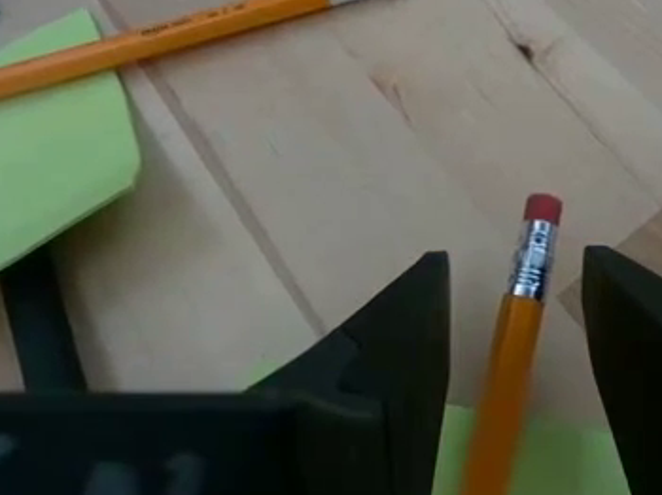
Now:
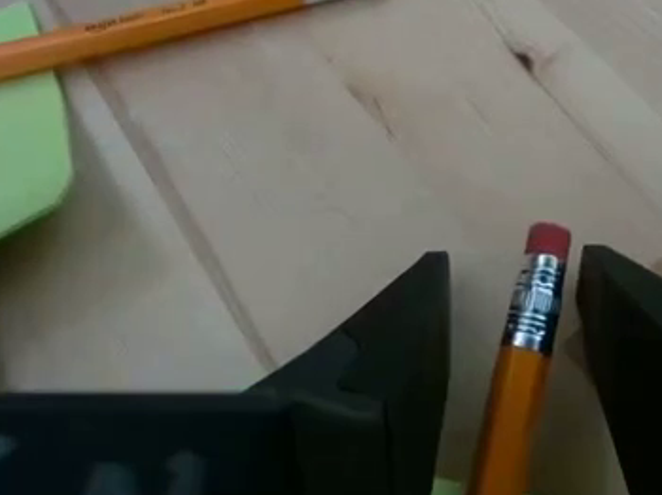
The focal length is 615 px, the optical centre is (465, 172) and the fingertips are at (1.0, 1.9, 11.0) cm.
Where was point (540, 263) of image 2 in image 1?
[536, 228]
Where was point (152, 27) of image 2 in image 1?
[198, 30]
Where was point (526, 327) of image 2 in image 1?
[524, 280]
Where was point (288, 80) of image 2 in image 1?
[318, 74]
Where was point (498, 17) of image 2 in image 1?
[502, 13]
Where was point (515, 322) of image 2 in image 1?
[515, 276]
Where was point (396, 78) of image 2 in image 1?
[412, 70]
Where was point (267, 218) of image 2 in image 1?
[306, 195]
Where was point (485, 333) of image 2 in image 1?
[490, 286]
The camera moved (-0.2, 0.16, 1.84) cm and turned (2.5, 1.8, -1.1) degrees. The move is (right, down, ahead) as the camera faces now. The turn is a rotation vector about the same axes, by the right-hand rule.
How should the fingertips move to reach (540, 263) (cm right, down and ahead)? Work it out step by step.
In image 1: (536, 228)
Lens distortion: small
With the camera's turn undone = (536, 228) rotated by (-2.5, -1.8, 1.1) degrees = (515, 256)
Parallax in x = 515 - 540 = -25 px
Pixels from centre = 515 - 465 = 50 px
Depth = (focal length * move right - pixels from centre * move ahead) / parallax = (615 * (-0.2) - 50 * 1.84) / (-25) = (-123 - 92) / (-25) = -215 / (-25) = 8.6 cm
Right of the camera = (x - centre x) * depth / focal length = (540 - 465) * 8.6 / 615 = 1.0 cm
Down from the camera = (y - centre y) * depth / focal length = (263 - 172) * 8.6 / 615 = 1.3 cm
Offset = (right, down, depth) - fingertips = (1.0, 1.3, 8.6) - (1.0, 1.9, 11.0) = (0.0, -0.6, -2.4) cm
Between the fingers? maybe
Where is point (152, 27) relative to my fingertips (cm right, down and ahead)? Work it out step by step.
In image 1: (198, 30)
Lens distortion: small
With the camera's turn undone = (198, 30) rotated by (-2.5, -1.8, 1.1) degrees = (180, 51)
Parallax in x = 180 - 152 = 28 px
Pixels from centre = 180 - 465 = -285 px
Depth = (focal length * move right - pixels from centre * move ahead) / parallax = (615 * (-0.2) - (-285) * 1.84) / 28 = (-123 - (-524.4)) / 28 = 401.4 / 28 = 14.3 cm
Right of the camera = (x - centre x) * depth / focal length = (152 - 465) * 14.3 / 615 = -7.3 cm
Down from the camera = (y - centre y) * depth / focal length = (27 - 172) * 14.3 / 615 = -3.4 cm
Offset = (right, down, depth) - fingertips = (-7.3, -3.4, 14.3) - (1.0, 1.9, 11.0) = (-8.3, -5.3, 3.3) cm
Between the fingers? no
